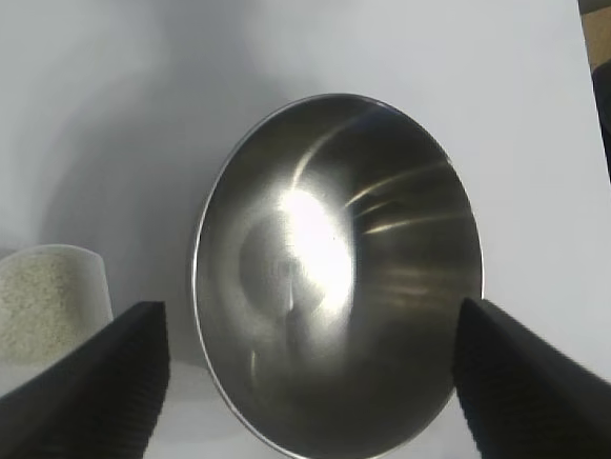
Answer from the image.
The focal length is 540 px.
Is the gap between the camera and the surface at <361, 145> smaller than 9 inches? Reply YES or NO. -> NO.
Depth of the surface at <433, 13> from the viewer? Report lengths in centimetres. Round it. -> ~50 centimetres.
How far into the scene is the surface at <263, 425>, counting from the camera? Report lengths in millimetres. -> ~322 millimetres.
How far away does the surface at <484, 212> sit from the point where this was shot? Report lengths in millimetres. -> ~529 millimetres.
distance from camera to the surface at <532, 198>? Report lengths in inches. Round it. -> ~22 inches.
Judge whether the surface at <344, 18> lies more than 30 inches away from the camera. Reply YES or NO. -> NO.
